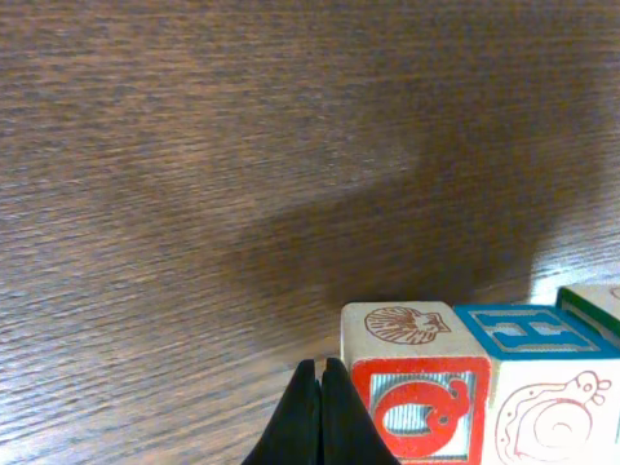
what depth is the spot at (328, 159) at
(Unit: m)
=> 0.109 m.
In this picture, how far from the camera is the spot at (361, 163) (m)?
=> 0.111 m.
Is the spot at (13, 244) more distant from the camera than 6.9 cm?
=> Yep.
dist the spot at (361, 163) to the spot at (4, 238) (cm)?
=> 8.5 cm.
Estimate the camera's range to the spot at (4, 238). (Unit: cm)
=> 9.4 cm.
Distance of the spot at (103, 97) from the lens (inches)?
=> 3.7 in.
